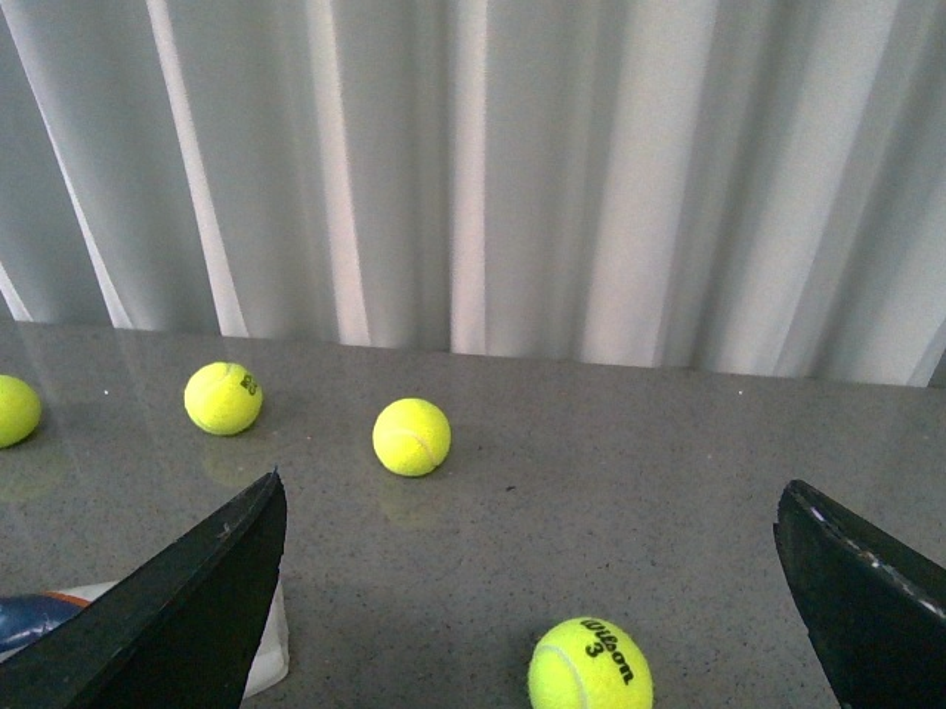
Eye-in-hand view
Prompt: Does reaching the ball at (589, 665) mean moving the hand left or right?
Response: right

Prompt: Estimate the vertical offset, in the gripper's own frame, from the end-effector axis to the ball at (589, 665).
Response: 21.6 cm down

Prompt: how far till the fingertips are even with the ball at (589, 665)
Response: 10.6 cm

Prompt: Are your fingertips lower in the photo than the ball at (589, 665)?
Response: no

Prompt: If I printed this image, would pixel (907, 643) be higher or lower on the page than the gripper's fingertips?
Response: lower

